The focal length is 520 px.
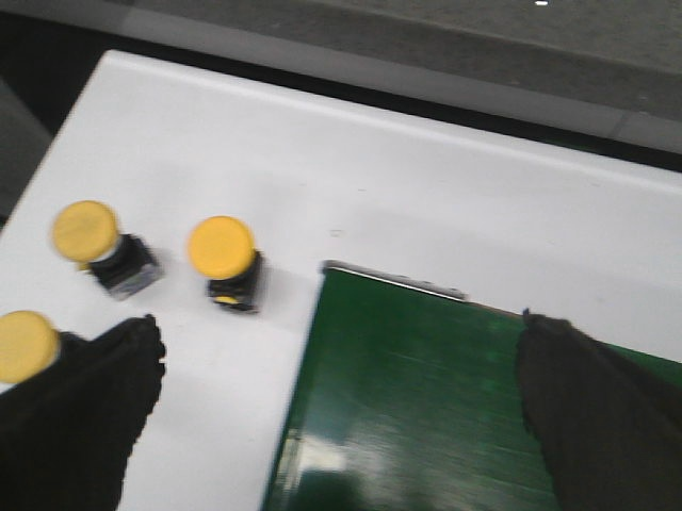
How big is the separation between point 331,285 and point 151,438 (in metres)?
0.145

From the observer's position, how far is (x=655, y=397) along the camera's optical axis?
7.0cm

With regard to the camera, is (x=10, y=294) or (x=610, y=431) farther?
(x=10, y=294)

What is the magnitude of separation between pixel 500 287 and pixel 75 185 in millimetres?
314

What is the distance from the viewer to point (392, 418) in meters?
0.254

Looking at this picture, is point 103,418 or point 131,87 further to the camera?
point 131,87

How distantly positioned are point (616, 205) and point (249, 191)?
265 mm

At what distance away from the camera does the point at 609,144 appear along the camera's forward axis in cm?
39.4

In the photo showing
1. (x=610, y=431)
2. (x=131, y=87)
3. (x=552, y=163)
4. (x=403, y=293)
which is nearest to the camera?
(x=610, y=431)

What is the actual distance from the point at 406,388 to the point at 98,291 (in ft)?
0.723

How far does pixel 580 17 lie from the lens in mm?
326

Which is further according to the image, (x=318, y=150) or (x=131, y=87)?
(x=131, y=87)

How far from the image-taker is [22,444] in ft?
0.201

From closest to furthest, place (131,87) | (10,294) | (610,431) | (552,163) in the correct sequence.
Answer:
(610,431)
(10,294)
(552,163)
(131,87)

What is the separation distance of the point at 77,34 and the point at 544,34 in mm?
384

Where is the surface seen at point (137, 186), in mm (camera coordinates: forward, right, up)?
(389, -151, 33)

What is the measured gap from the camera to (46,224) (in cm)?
37.6

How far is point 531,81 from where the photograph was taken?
1.124 feet

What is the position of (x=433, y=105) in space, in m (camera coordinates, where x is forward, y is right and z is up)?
(0.412, 0.072, 0.099)

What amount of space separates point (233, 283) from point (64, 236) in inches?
3.75

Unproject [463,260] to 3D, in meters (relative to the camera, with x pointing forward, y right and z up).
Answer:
(0.360, 0.083, -0.020)

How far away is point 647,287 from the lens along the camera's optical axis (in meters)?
0.350

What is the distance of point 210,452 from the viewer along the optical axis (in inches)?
12.11
